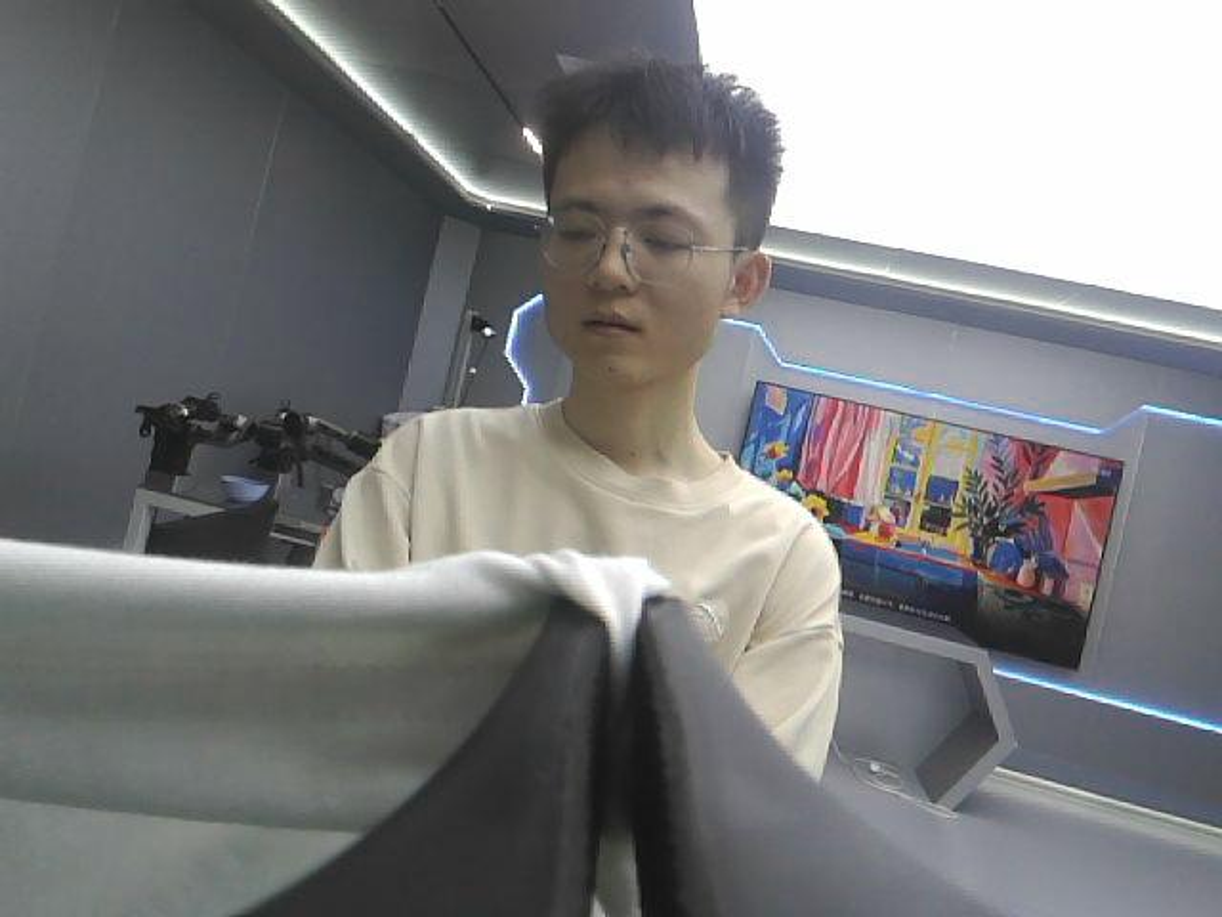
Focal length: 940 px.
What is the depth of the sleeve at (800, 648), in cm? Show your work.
True size ≈ 7.1 cm
Opposite edges: (752, 639), (840, 656)
Size in the image = √((840 - 752)² + (656 - 639)²) = 90 px
Depth = focal length · true size / size in the image = 940 · 7.1 / 90 = 74.2 cm
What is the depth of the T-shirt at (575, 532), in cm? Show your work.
True size ≈ 43.5 cm
Opposite edges: (381, 451), (840, 644)
Size in the image = √((840 - 381)² + (644 - 451)²) = 498 px
Depth = focal length · true size / size in the image = 940 · 43.5 / 498 = 82.1 cm
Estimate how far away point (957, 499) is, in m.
4.871
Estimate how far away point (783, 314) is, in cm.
506.2
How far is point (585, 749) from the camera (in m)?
0.085
